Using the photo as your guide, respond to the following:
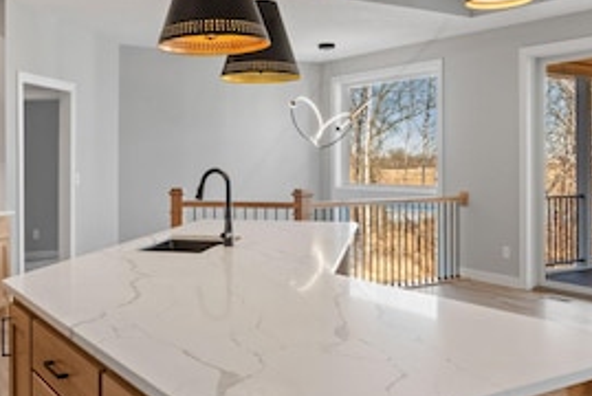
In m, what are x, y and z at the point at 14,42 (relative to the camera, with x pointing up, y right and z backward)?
(1.21, -2.19, -4.99)

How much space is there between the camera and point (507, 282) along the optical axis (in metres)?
6.65

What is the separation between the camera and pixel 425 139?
7.74m

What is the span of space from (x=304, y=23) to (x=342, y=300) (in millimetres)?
4607

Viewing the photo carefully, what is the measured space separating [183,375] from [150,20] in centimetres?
501

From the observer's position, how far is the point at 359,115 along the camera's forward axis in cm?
846

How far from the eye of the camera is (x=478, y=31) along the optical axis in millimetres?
6804

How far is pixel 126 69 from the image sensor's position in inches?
277

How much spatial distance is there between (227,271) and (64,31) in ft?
13.5

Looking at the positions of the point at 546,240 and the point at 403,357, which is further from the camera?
the point at 546,240

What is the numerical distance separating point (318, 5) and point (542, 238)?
9.79ft

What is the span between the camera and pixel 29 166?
770 cm

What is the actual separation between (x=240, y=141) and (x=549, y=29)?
346 centimetres

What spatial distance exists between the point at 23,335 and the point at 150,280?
16.9 inches

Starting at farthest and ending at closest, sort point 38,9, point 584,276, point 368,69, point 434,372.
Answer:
point 368,69
point 584,276
point 38,9
point 434,372

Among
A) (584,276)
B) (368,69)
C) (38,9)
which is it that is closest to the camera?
(38,9)

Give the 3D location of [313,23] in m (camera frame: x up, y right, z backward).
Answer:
(1.61, 0.14, -6.21)

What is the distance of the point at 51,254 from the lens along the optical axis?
751cm

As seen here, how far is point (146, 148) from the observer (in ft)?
23.7

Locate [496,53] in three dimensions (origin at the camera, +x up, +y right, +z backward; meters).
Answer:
(1.38, 1.86, -6.67)

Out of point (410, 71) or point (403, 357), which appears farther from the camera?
point (410, 71)

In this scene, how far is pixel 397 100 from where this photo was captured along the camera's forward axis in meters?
8.02
